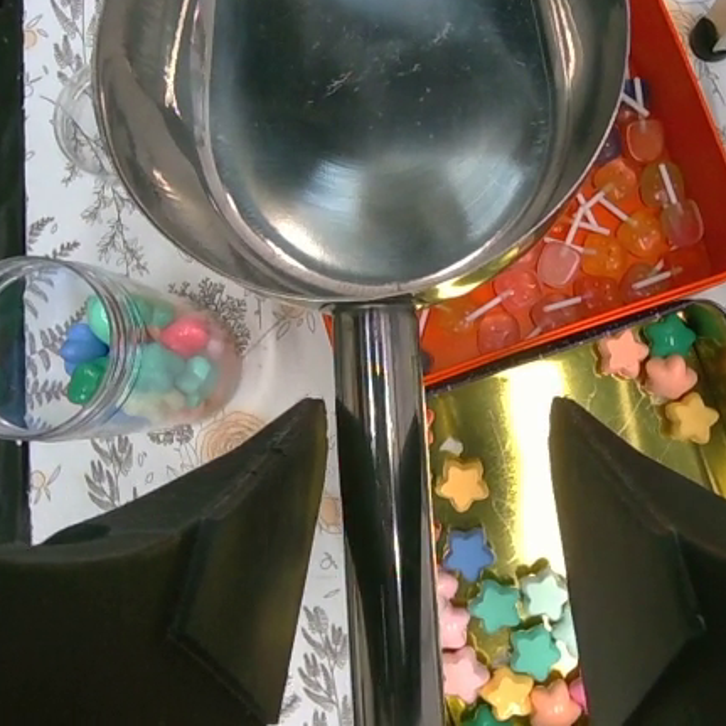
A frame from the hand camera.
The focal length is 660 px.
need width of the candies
The candies: about 2.3 centimetres.
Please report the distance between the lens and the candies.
Its depth is about 29.7 centimetres.
